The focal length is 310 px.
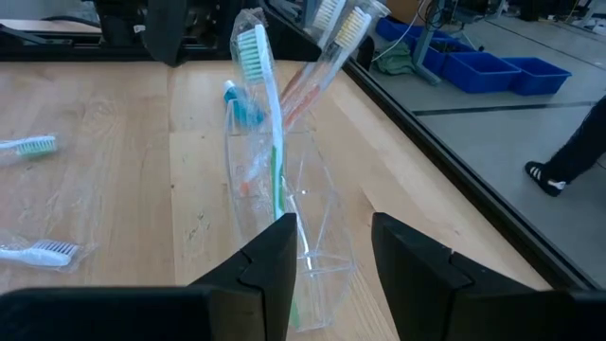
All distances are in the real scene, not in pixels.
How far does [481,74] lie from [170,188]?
9.824 ft

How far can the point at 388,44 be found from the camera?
3.019m

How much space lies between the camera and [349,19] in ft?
0.718

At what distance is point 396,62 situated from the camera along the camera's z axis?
2.837 metres

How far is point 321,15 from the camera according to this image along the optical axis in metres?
0.223

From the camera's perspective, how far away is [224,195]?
0.293m

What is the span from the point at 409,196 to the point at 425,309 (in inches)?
10.64

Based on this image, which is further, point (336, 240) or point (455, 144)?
point (455, 144)

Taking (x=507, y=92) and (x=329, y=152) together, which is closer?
(x=329, y=152)

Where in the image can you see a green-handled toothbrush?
(276, 141)

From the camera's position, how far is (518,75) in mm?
2833

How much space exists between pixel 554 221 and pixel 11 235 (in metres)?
2.069

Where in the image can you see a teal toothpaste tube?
(248,112)

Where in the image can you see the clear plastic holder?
(312,236)

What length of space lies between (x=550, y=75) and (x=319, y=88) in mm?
3593

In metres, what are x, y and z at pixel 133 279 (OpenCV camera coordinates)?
(-0.124, 0.078, 0.219)

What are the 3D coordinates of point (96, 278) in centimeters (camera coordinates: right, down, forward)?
(-14.9, 7.5, 21.6)

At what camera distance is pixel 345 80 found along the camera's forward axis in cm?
52.6

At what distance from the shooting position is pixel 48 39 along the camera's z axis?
44.9 centimetres

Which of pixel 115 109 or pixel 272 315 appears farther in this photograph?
pixel 115 109
